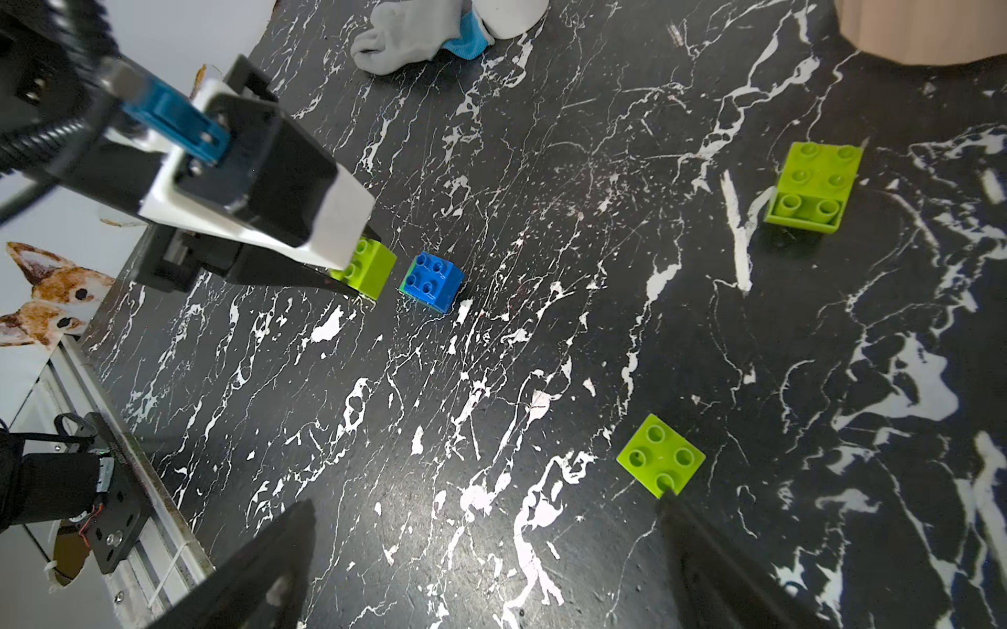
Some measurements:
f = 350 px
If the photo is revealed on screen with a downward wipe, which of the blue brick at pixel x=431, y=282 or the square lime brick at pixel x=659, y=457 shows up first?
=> the blue brick
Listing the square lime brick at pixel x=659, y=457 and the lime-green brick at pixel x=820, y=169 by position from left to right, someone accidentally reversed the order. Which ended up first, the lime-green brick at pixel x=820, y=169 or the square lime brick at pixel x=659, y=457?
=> the lime-green brick
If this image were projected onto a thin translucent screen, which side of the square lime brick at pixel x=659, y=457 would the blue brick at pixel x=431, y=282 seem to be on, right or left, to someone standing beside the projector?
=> left
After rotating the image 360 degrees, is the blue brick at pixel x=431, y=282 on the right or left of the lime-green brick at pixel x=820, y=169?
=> left
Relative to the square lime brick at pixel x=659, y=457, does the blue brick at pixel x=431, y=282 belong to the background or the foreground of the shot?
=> the background
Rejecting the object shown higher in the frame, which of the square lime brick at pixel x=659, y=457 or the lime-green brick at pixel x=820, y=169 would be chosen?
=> the square lime brick
